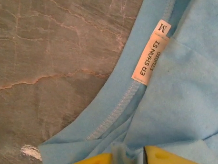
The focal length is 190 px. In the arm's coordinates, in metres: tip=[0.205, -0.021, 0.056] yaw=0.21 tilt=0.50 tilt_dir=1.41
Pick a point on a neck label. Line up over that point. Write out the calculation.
Neck label: at (150, 54)
Going straight down, the gripper lands at: (116, 136)
Offset right in the image: about 0.027 m
Offset up in the image: about 0.060 m
Image right, in the arm's axes = (cos(yaw), sin(yaw)) = (cos(0.21), sin(0.21)) = (0.978, 0.208)
Image up, in the arm's axes = (-sin(yaw), cos(yaw)) = (-0.208, 0.978)
Move = offset right * image right + offset up * image up = 0.027 * (0.978, 0.208) + 0.060 * (-0.208, 0.978) = (0.014, 0.064) m
Target = tip + move = (0.205, -0.021) + (0.014, 0.064) = (0.219, 0.043) m
Length of the move = sqrt(0.014^2 + 0.064^2) = 0.066 m
Lined up to begin with (within 0.02 m)? 0.066 >= 0.02, so no
